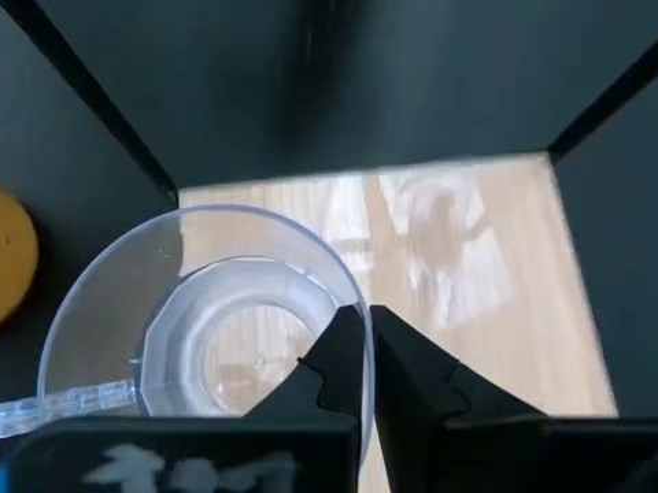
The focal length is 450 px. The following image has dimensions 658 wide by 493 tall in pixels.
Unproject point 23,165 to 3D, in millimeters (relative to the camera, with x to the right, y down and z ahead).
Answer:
(-198, -53, 282)

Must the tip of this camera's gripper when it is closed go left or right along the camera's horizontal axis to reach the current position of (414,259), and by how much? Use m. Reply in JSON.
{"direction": "right", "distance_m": 0.035}

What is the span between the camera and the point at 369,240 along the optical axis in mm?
229

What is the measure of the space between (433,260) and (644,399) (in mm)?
152

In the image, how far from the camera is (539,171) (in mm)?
242

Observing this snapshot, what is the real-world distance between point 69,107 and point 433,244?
0.26 meters

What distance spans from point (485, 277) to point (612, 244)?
114 millimetres

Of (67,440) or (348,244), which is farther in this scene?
(348,244)

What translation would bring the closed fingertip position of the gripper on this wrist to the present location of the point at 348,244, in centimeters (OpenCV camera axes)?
(0.2, -2.0, 11.9)

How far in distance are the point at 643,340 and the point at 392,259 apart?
165mm

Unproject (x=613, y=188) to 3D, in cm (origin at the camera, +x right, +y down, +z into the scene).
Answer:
(18.5, -3.8, 29.1)

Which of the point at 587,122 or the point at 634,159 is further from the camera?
the point at 634,159

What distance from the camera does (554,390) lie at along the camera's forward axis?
0.21 meters

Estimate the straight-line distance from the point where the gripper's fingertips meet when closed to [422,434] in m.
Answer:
0.05

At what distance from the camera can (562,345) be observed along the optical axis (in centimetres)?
21.6

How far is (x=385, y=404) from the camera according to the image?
0.09 meters

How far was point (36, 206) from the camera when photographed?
0.902ft

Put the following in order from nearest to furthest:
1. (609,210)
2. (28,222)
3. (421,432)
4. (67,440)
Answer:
(67,440), (421,432), (28,222), (609,210)

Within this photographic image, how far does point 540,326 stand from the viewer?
0.22m

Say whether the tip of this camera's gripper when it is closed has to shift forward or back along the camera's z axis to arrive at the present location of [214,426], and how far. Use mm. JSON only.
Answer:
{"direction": "back", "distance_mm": 75}

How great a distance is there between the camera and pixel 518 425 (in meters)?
0.04

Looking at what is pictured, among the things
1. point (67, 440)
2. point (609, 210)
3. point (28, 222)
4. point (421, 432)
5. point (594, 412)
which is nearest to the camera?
point (67, 440)

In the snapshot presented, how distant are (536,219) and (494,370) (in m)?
0.08

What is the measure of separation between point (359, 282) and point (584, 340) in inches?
4.43

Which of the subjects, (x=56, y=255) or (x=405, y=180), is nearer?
(x=405, y=180)

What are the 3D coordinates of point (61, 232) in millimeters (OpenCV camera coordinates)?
(-166, -9, 271)

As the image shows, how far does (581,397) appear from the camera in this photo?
0.685 ft
